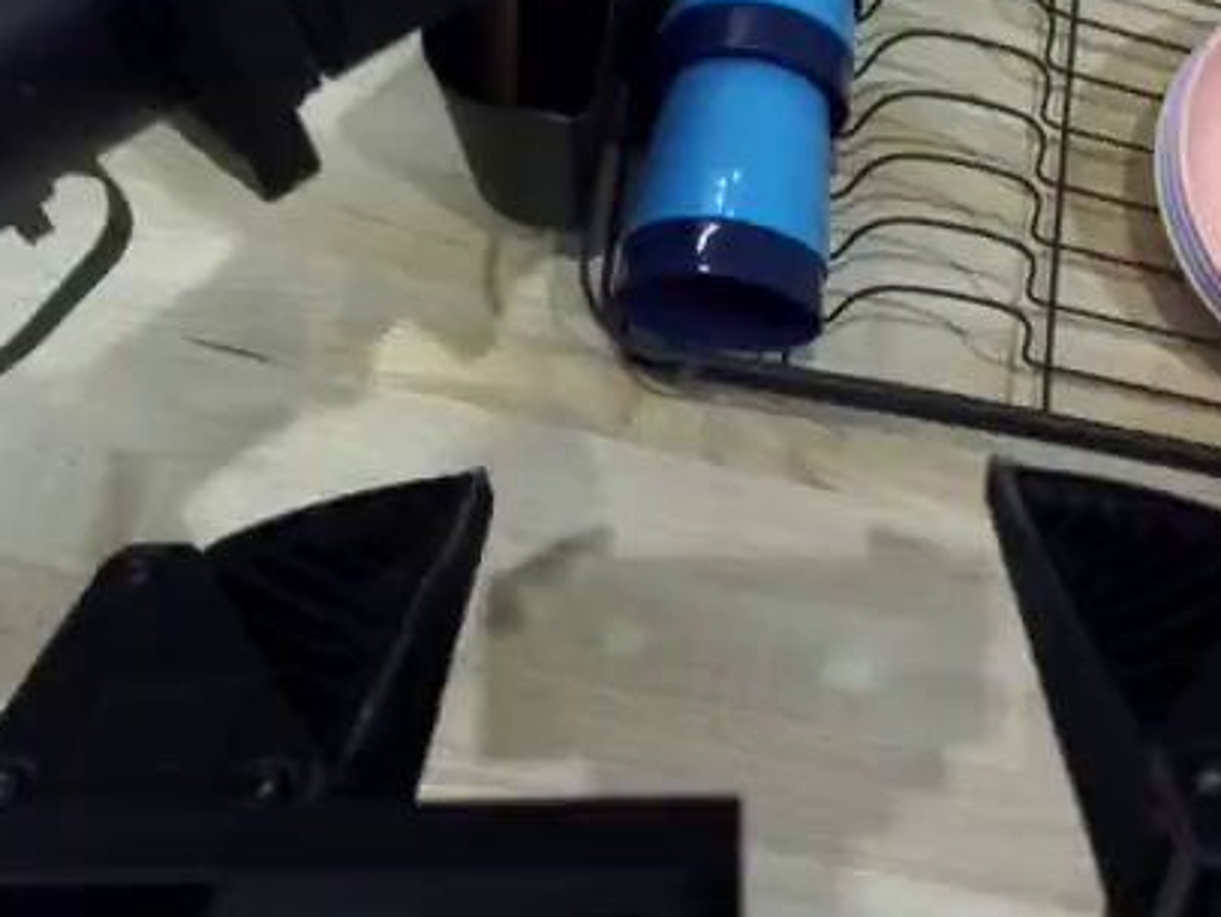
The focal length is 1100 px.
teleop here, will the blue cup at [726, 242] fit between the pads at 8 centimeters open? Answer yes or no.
yes
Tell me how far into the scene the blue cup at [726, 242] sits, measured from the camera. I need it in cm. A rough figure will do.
approximately 36 centimeters
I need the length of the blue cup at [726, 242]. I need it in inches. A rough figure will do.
approximately 4 inches
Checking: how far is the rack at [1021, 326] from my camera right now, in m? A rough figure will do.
approximately 0.47 meters
